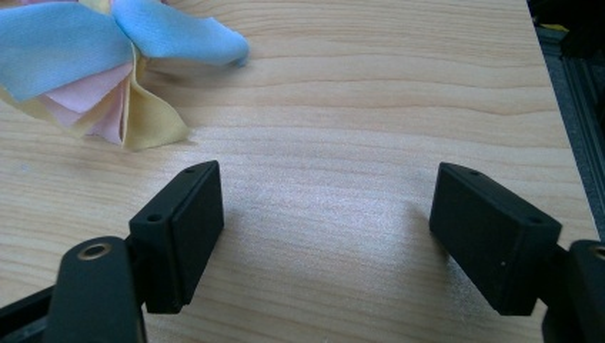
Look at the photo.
In this picture, how far from the camera is the ribboned toy at 92,65 in metres? Answer: 0.095
Please tell me the depth of the point at 29,237 as seen from the camera. (in metres) Answer: 0.101
Along the viewing direction, how far away is the point at 52,26 in metres? Answer: 0.087
Which sits in front relative to the camera, the point at 311,167 or the point at 276,79? Answer: point at 311,167
What distance separates the point at 327,170 from the camera in metres? Answer: 0.112
